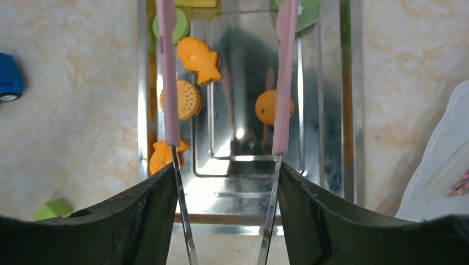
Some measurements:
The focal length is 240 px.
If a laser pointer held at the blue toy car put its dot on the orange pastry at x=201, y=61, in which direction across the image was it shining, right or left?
Right

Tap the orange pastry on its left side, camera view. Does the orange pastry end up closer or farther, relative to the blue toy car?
Farther

